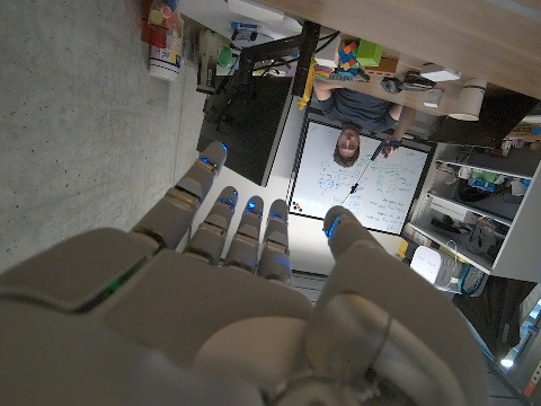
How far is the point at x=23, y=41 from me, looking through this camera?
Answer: ~48.3 cm
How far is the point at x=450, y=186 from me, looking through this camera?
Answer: ~229.3 cm
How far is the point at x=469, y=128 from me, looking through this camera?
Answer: ~87.8 cm
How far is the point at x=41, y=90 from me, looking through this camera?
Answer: ~53.6 cm
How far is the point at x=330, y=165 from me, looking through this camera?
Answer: ~213.6 cm
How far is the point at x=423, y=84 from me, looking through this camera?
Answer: ~84.7 cm
